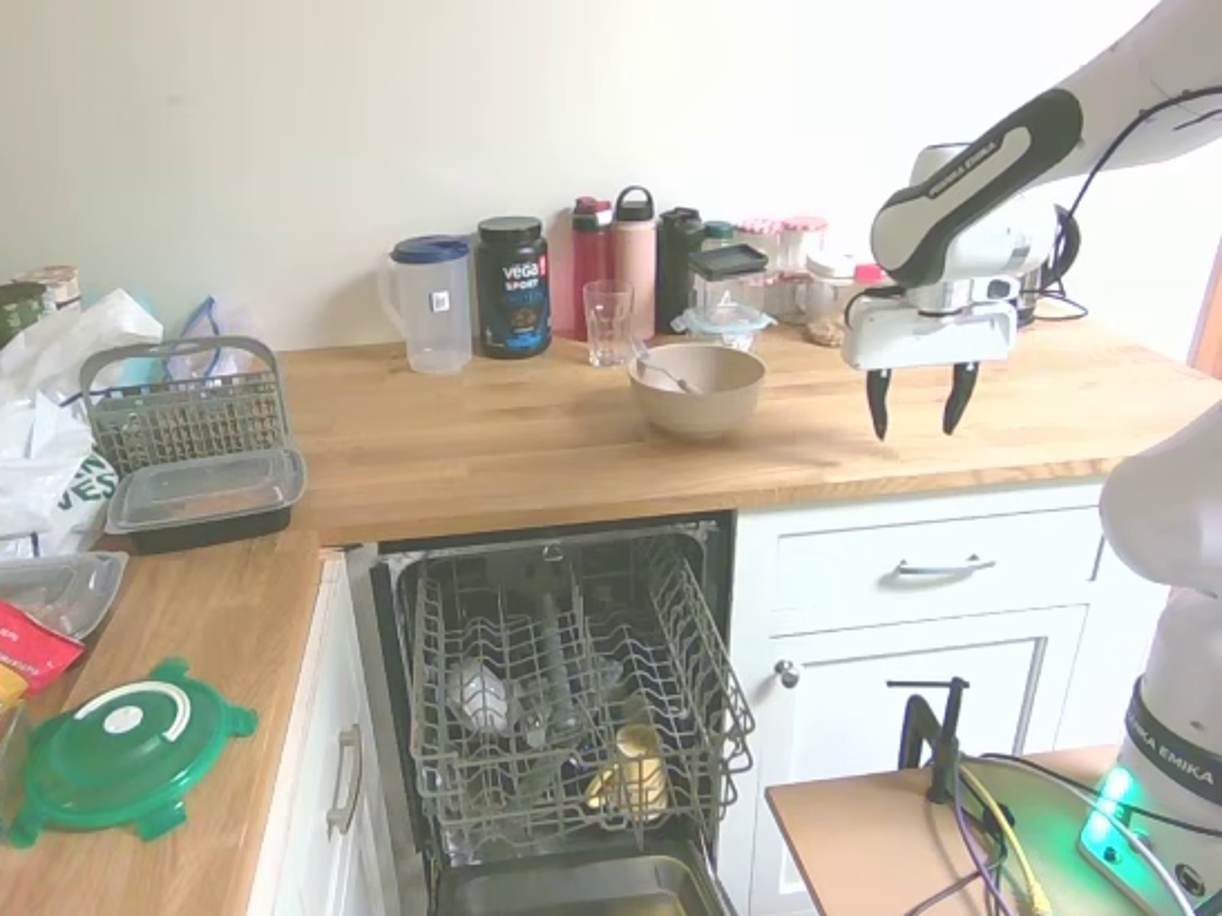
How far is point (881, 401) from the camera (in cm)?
106.6
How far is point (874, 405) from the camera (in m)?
1.08
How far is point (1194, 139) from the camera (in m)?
0.69
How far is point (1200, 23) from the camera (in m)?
0.62
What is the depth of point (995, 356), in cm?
105.0
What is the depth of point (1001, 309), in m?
1.02
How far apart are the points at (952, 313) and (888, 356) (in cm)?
8.3
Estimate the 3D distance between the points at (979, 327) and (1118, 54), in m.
0.40
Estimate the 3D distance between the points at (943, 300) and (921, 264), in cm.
15.0
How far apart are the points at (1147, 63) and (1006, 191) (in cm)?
13.4
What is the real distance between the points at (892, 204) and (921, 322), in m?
0.20
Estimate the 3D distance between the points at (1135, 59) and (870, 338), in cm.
40.5
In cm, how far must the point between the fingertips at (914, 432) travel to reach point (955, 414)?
5.0
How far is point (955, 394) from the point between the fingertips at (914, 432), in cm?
6.5
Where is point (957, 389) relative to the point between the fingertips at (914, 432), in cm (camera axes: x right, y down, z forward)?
3.8, -5.2, -2.9
